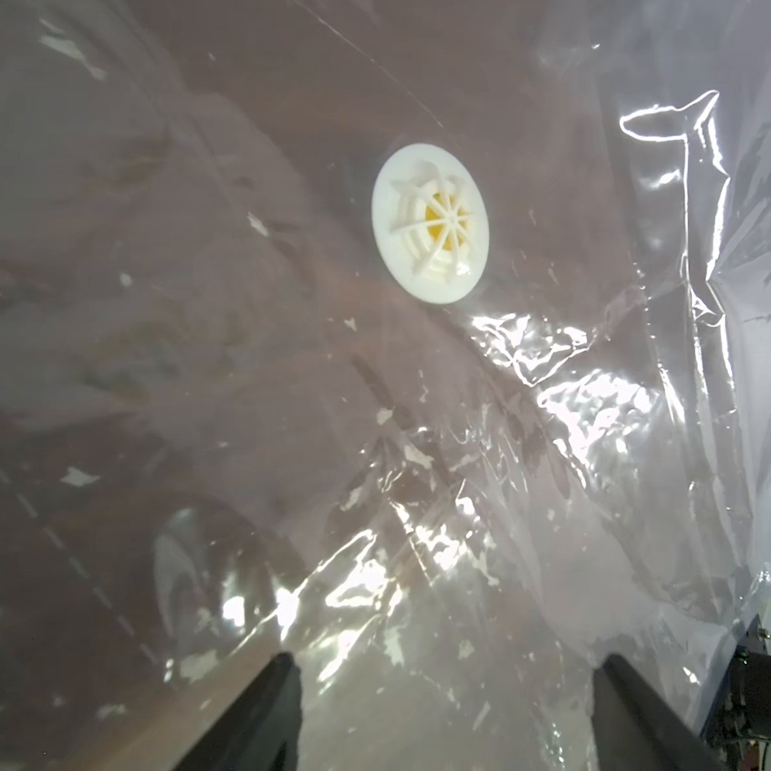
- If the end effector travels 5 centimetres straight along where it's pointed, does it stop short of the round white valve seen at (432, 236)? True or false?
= True.
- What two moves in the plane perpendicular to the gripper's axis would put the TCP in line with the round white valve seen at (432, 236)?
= 0.4 centimetres to the left, 6.1 centimetres up.
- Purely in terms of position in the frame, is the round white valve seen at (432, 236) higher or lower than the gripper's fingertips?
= Higher.
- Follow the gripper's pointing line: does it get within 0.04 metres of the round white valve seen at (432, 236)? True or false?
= False.
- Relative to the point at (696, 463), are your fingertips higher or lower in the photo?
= Lower.
